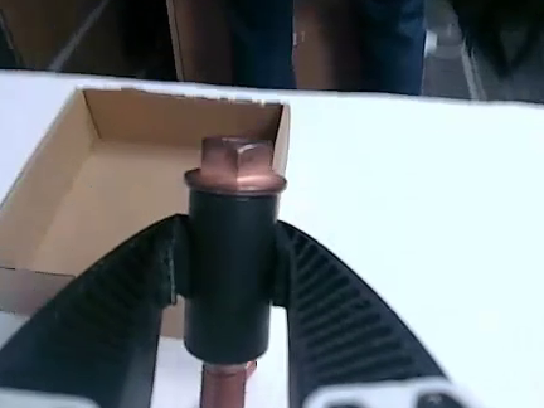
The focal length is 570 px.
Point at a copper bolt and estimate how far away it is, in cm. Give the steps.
Pixel: (234, 163)
Endpoints: (236, 137), (236, 193)
Size in pixels = 193 - 137 = 56 px
Actual size ≈ 1.3 cm
Depth = focal length · actual size / size in pixels = 570 · 1.3 / 56 = 13.2 cm
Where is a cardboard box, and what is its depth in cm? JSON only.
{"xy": [101, 178], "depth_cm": 41.8}
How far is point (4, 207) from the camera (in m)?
0.336
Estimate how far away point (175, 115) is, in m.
0.408
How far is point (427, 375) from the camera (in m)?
0.084
